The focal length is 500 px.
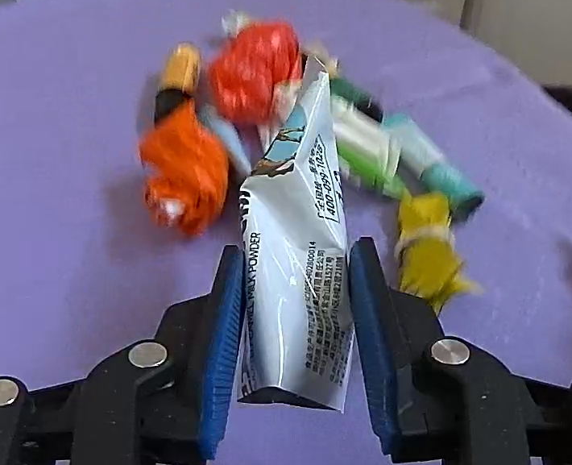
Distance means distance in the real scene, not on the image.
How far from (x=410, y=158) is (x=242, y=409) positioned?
0.152 m

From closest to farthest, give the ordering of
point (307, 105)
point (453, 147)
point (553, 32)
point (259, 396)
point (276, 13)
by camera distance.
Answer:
1. point (259, 396)
2. point (307, 105)
3. point (453, 147)
4. point (276, 13)
5. point (553, 32)

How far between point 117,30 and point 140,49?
0.156 feet

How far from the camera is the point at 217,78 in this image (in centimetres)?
24.6

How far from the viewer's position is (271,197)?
124 millimetres

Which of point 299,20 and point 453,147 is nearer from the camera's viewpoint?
point 453,147

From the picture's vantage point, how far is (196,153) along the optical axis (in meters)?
0.206

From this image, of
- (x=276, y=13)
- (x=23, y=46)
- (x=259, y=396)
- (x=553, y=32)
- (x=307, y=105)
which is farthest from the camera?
(x=553, y=32)

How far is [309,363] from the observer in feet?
0.363

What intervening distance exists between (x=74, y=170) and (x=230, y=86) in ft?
0.312

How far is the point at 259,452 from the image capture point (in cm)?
15.2

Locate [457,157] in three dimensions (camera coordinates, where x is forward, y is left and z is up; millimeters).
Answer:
(260, -95, 39)

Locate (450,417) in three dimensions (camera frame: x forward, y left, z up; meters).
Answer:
(0.073, -0.026, -0.031)

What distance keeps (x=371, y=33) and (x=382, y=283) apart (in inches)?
12.49

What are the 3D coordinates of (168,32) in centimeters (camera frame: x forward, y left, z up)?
(36.0, 9.4, 15.5)

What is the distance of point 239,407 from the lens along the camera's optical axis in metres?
0.163

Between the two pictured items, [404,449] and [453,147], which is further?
[453,147]

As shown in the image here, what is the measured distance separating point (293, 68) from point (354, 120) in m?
0.065

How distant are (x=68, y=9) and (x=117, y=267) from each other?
315mm

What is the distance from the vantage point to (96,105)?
28.6 cm

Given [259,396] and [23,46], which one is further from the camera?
[23,46]

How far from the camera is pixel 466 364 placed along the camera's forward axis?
3.06 inches

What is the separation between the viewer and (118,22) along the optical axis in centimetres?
37.3
